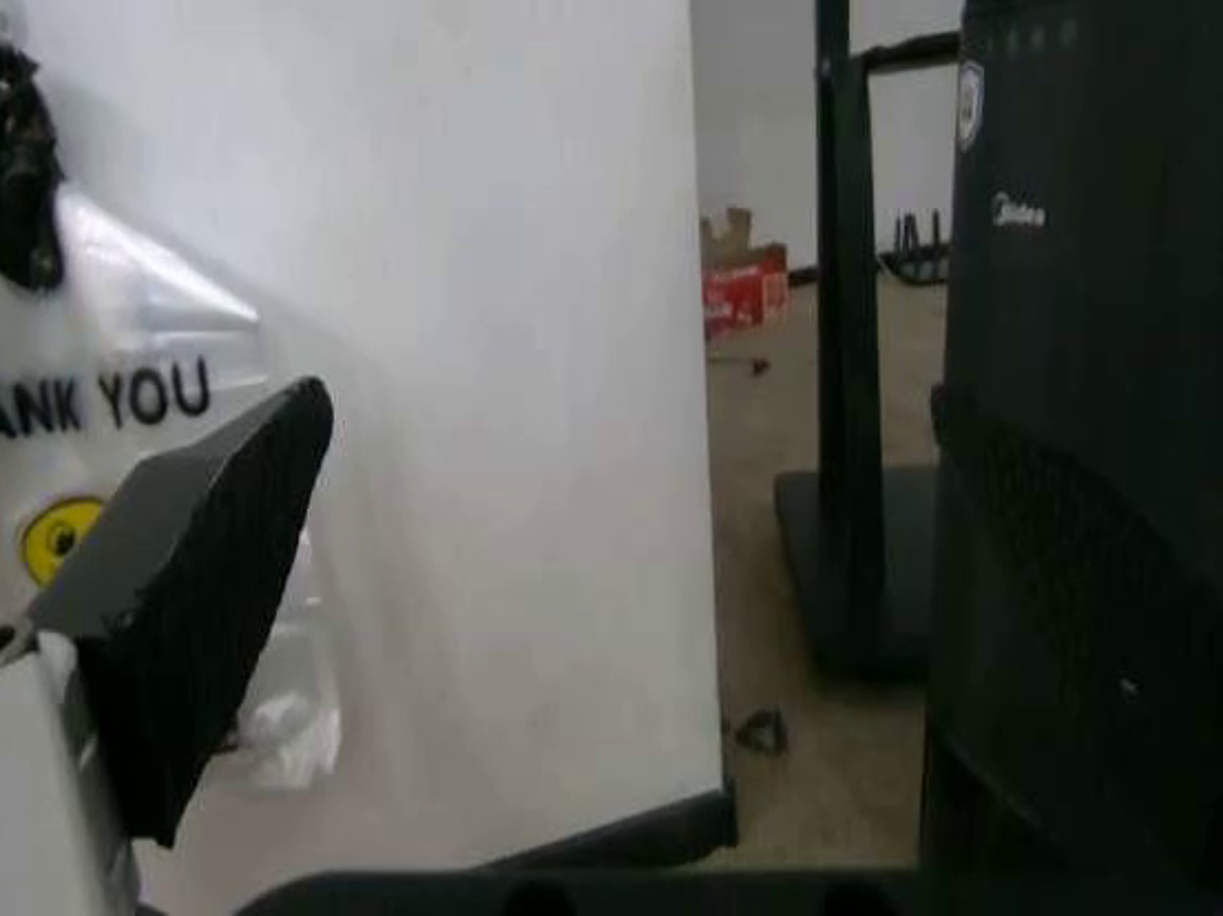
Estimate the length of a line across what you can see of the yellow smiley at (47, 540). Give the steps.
Actual size ≈ 6.1 cm
Edge pixels: (27, 568), (79, 499)
Size in the image = √((79 - 27)² + (568 - 499)²) = 86 px
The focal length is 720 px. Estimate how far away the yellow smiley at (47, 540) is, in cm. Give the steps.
Depth = focal length · actual size / size in the image = 720 · 6.1 / 86 = 51.1 cm
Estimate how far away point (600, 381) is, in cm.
62.1
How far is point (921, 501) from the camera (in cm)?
110.5
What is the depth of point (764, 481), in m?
1.414
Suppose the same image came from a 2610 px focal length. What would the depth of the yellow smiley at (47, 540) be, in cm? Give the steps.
Depth = focal length · actual size / size in the image = 2610 · 6.1 / 86 = 185.1 cm
